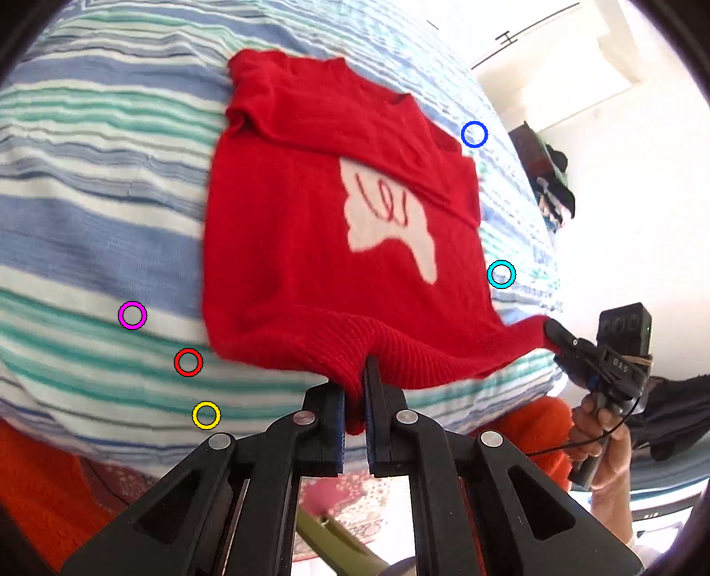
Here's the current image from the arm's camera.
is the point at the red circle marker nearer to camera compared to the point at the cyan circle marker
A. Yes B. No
A
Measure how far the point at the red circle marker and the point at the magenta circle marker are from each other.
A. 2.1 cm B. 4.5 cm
B
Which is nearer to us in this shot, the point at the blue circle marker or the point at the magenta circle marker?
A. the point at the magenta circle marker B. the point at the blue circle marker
A
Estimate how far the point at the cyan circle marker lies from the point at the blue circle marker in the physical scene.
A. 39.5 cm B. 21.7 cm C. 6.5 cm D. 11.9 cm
A
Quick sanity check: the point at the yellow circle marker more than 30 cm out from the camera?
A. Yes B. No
B
